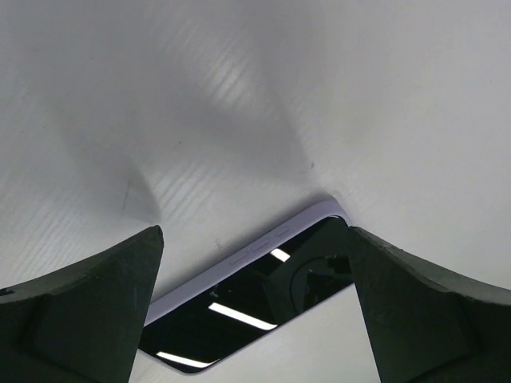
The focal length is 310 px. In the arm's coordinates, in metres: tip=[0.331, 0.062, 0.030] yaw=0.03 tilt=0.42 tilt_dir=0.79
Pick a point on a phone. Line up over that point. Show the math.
Phone: pixel (283, 274)
Where the gripper would land: (244, 211)
Gap right in the image ≈ 0.020 m
Gap up in the image ≈ -0.044 m
Image right, in the arm's axes = (cos(yaw), sin(yaw)) = (cos(0.03), sin(0.03)) = (1.000, 0.030)
Image up, in the arm's axes = (-sin(yaw), cos(yaw)) = (-0.030, 1.000)
Move = gap right × image right + gap up × image up = 0.020 × (1.000, 0.030) + (-0.044) × (-0.030, 1.000) = (0.021, -0.043) m
Goal = tip + move = (0.331, 0.062) + (0.021, -0.043) = (0.352, 0.019) m
Distance to move = √(0.021² + (-0.043)²) = 0.048 m
Lined up already (within 0.02 m)? 0.048 ≥ 0.02, so no
